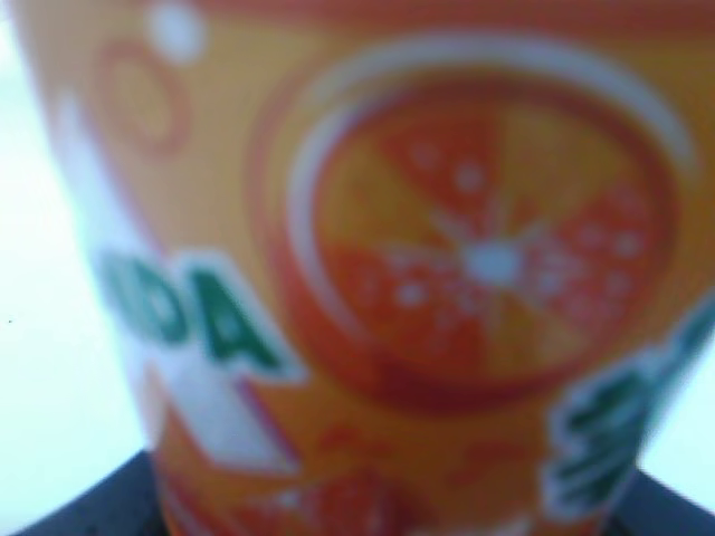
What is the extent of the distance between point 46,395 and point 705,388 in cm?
23.4

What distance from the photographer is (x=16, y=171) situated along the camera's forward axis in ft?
1.044

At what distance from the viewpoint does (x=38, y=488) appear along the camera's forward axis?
16.8cm

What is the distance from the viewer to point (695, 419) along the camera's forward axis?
187 mm

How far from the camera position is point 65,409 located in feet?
0.631

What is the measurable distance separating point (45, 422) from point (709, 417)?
225 mm

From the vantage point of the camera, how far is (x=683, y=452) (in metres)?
0.178

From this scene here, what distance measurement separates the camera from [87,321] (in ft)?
0.743

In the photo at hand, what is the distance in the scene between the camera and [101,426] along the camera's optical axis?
18.8cm

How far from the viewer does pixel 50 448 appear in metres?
0.180

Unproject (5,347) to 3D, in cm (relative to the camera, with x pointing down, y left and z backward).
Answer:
(3.8, 13.5, -21.3)

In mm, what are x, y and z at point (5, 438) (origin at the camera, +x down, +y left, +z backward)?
(62, 115, -181)
